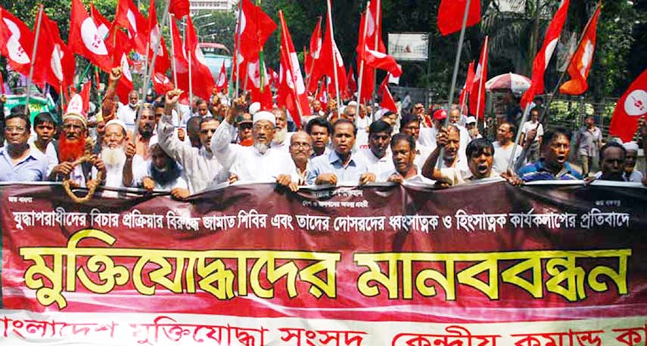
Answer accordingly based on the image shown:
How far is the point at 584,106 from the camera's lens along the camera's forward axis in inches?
906

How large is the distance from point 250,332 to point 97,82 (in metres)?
11.7

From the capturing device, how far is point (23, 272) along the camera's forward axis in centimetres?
572

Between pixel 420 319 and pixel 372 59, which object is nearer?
pixel 420 319

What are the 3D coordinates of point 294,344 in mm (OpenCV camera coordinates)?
(-166, 995, 5422)

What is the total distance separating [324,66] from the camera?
37.7 ft

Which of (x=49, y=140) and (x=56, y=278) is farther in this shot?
(x=49, y=140)

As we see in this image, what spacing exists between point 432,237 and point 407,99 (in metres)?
25.6

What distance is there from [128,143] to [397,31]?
2774 centimetres

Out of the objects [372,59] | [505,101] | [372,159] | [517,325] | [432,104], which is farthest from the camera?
[432,104]

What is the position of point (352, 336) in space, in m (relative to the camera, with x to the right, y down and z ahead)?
(0.17, 0.94, 5.40)

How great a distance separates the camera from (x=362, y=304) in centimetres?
543

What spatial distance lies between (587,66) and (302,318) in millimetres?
3590

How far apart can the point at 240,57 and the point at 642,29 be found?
22.5m

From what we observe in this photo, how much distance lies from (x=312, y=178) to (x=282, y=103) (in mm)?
4826

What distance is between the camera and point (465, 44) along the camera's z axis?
92.9 ft

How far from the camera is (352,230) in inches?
217

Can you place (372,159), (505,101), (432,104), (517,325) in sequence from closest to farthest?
(517,325), (372,159), (505,101), (432,104)

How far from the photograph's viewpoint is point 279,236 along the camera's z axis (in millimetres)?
5566

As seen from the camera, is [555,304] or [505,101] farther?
[505,101]

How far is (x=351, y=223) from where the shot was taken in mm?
5523

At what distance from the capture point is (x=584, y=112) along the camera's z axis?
2273 centimetres

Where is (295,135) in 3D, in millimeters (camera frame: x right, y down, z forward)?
(-192, -257, 6430)
